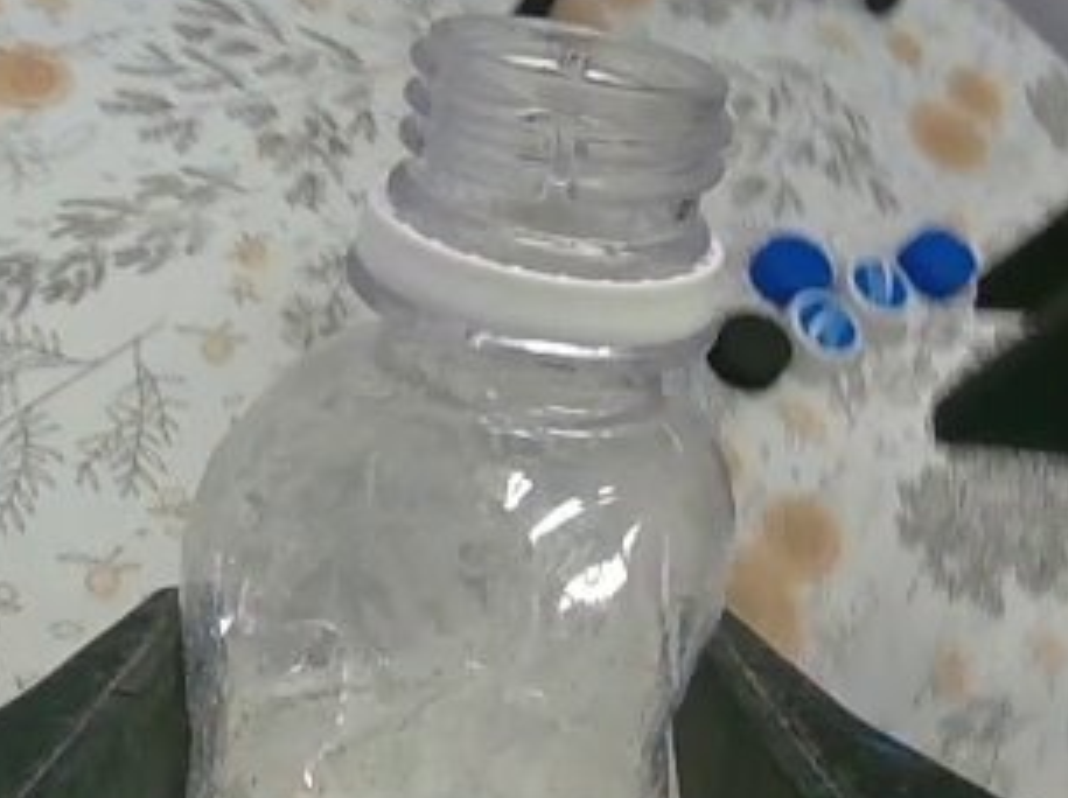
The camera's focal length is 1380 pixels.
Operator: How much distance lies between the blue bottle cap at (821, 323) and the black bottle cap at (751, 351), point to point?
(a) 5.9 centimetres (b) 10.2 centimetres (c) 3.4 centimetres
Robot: c
